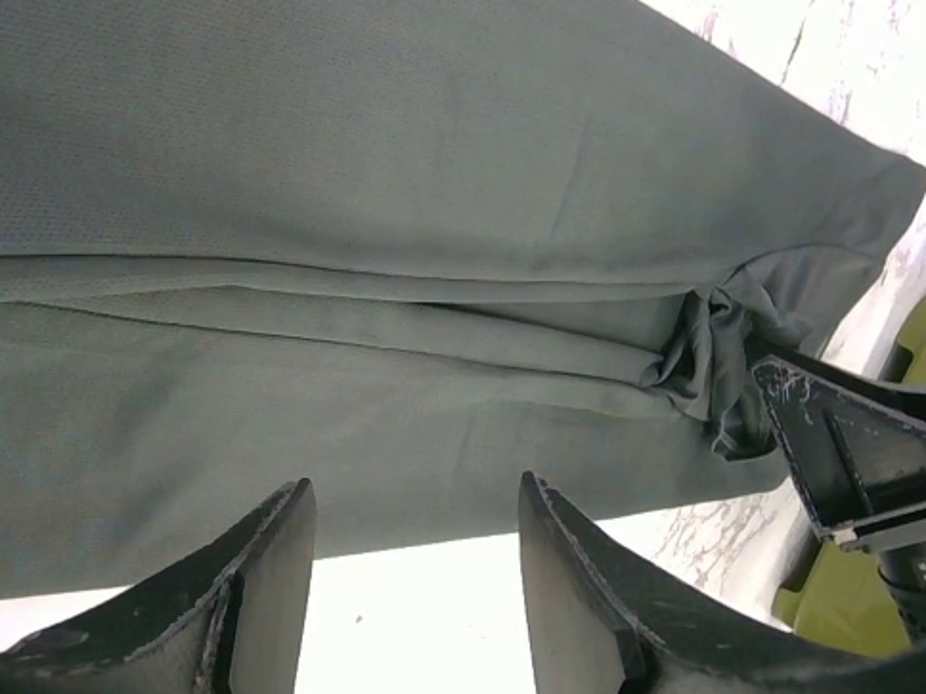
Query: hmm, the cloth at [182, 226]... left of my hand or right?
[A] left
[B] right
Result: A
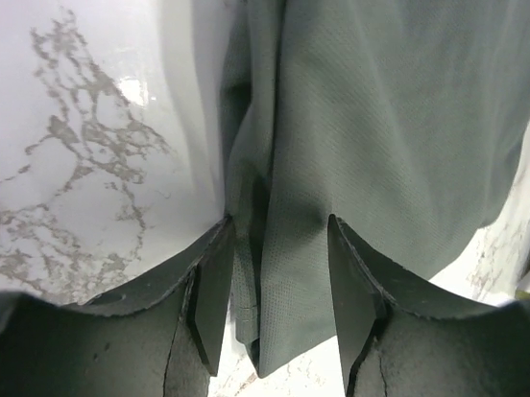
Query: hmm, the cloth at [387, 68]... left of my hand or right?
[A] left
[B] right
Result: B
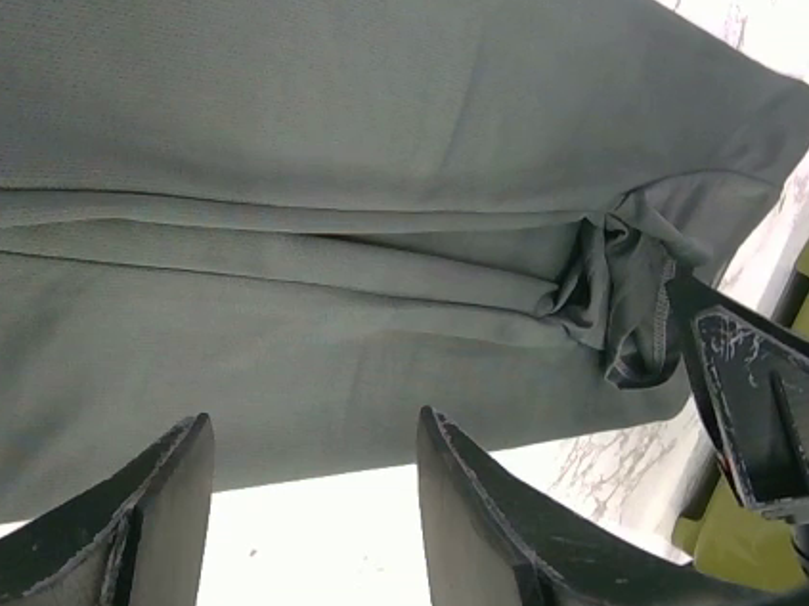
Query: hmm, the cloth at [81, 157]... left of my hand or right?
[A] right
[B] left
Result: B
